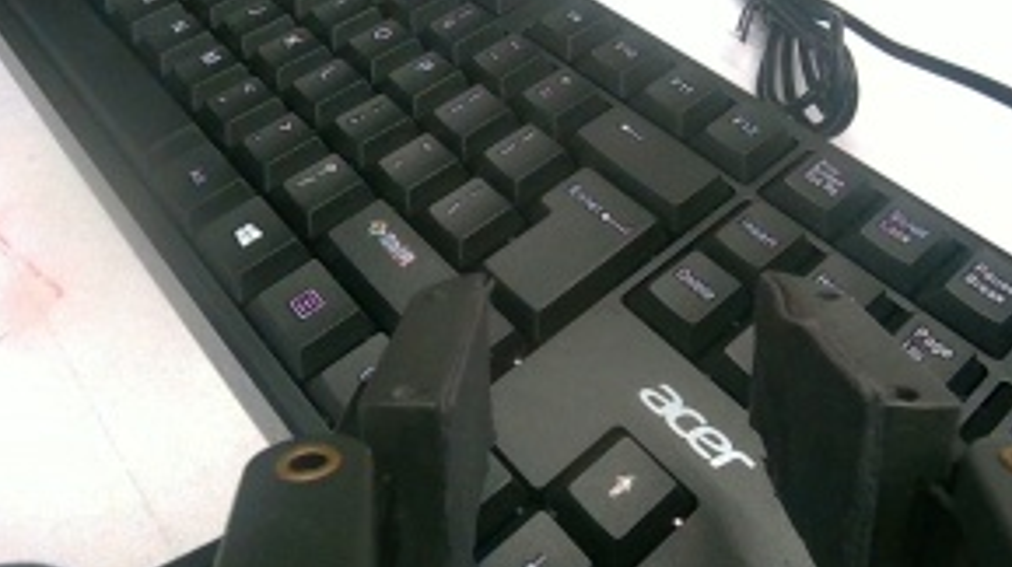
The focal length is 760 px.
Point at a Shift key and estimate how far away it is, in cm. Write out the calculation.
Pixel: (597, 236)
Edge pixels: (502, 310), (627, 199)
Size in pixels = √((627 − 502)² + (310 − 199)²) = 167 px
Real size ≈ 3.6 cm
Depth = focal length × real size / size in pixels = 760 × 3.6 / 167 = 16.4 cm
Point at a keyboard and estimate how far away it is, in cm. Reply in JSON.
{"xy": [372, 120], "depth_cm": 17.6}
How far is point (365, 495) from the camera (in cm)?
6.4
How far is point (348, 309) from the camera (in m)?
0.146
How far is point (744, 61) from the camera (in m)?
0.223
